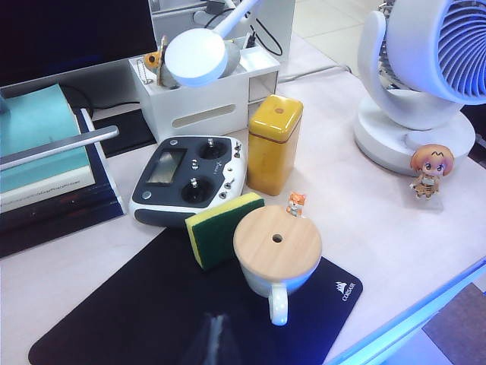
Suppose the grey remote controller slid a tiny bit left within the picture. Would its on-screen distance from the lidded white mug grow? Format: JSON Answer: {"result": "yes"}
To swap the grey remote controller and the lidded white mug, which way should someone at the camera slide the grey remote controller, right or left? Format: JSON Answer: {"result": "right"}
